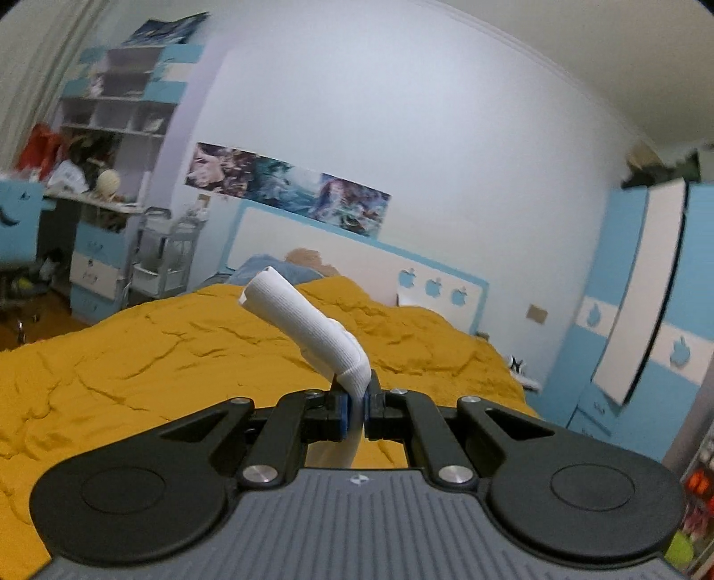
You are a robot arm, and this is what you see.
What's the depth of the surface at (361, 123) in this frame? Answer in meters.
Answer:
Estimated at 1.778 m.
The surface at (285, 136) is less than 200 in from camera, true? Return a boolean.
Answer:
true
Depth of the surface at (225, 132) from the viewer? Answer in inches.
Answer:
That's 68.4 in.
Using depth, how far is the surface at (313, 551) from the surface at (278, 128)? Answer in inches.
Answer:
~80.7 in
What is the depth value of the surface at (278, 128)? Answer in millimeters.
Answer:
The depth is 1760 mm.
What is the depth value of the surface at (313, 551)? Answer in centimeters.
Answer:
The camera is 4.2 cm from the surface at (313, 551).
